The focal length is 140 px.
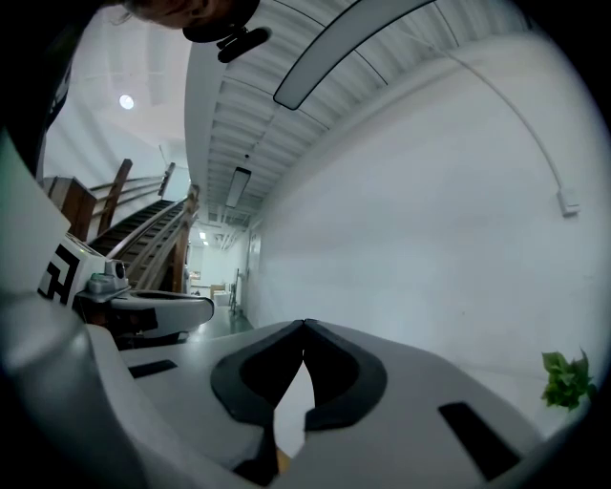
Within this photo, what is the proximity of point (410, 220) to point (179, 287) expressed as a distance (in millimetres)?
2608

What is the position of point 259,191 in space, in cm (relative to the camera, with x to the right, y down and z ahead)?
(-92.8, -109.4, 270.0)

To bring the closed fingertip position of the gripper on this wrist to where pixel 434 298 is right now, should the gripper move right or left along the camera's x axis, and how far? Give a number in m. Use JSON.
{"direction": "right", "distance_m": 0.555}

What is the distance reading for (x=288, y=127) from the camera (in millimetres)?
1351

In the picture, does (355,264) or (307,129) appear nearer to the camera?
(355,264)

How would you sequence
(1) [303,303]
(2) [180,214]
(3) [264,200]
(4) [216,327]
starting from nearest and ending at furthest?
1. (1) [303,303]
2. (2) [180,214]
3. (4) [216,327]
4. (3) [264,200]

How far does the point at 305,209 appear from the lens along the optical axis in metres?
1.475

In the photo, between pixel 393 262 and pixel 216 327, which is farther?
pixel 216 327

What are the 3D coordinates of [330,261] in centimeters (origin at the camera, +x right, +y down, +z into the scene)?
(18.4, 10.9, 104.5)

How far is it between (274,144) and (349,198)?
52.92 inches

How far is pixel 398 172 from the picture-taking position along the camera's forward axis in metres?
0.691

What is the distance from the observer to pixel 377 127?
826mm

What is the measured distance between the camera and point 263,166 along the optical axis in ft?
6.586

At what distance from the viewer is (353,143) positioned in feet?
3.337

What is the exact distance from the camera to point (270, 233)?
2.226 meters

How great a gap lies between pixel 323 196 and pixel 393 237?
29.83 inches

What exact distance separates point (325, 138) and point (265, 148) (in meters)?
0.790

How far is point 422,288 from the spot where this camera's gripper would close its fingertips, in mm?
686

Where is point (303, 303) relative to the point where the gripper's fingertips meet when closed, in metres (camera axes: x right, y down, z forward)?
(-0.017, 0.455, 1.131)

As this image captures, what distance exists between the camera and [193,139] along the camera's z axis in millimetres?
1144

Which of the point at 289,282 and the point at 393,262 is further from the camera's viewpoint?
the point at 289,282

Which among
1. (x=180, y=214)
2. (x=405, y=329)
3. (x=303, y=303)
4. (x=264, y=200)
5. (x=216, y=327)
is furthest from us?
(x=264, y=200)

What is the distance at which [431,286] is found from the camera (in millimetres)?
496

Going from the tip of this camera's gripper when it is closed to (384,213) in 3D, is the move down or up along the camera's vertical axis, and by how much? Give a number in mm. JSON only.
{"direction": "up", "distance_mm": 239}

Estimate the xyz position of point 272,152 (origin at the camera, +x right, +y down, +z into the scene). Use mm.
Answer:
(-449, -1274, 1728)

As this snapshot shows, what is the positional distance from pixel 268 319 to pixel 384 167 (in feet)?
6.771

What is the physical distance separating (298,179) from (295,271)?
1.155m
